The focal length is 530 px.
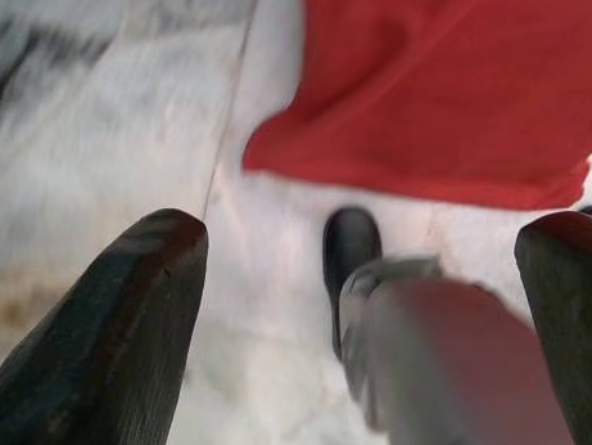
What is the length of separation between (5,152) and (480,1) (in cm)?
55.5

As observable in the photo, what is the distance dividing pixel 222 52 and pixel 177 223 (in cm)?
55.0

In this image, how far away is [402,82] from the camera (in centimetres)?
42.1

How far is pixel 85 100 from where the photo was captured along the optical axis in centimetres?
61.9

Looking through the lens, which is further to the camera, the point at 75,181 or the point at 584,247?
the point at 75,181

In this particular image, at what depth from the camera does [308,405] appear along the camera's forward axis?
0.653 metres

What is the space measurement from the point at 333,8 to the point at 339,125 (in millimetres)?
130

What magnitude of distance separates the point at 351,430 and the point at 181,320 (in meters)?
0.622

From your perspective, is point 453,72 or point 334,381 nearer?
point 453,72

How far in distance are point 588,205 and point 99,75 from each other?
23.78 inches

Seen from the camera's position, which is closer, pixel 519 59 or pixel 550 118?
pixel 519 59

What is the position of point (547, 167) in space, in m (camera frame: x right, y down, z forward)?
(0.266, -0.058, 0.536)

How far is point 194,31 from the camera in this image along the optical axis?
23.66 inches

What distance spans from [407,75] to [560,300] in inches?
13.98

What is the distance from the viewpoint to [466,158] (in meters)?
0.526

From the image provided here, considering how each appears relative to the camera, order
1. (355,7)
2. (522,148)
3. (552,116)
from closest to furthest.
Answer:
(355,7), (552,116), (522,148)

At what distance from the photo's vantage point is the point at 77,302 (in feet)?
0.224

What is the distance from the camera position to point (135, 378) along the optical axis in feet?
0.221

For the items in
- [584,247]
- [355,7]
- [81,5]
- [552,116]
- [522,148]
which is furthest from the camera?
[81,5]

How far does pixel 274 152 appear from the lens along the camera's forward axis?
0.564 m

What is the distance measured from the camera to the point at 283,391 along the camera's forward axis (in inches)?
25.64

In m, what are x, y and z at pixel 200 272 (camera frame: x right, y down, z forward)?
(-0.018, 0.009, 0.103)

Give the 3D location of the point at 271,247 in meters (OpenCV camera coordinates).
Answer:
(-0.029, 0.029, 0.628)
